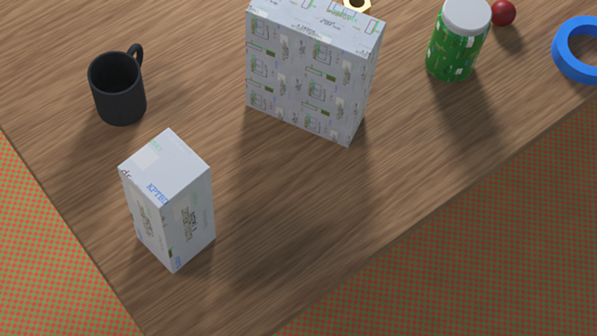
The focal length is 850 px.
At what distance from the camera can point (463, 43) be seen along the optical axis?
3.730ft

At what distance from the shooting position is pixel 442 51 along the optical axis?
3.839 feet

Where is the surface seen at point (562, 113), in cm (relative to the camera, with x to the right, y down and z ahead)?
(37.8, -7.9, 121.5)

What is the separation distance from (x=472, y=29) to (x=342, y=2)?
23.2 centimetres

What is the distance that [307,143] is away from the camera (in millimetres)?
1168

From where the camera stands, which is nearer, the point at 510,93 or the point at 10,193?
the point at 510,93

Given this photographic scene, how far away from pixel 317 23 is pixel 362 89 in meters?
0.105

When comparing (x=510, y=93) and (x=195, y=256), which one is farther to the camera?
(x=510, y=93)

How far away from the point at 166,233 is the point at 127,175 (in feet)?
0.289

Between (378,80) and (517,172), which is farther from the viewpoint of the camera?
(517,172)

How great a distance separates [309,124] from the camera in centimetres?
115.9

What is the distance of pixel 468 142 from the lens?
46.59 inches

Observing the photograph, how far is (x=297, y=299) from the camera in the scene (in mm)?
1064

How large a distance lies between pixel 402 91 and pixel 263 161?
23.1cm

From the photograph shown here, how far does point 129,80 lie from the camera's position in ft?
3.865

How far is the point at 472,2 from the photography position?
1140 millimetres

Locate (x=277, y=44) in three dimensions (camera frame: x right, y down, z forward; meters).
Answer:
(-0.026, -0.151, 1.033)
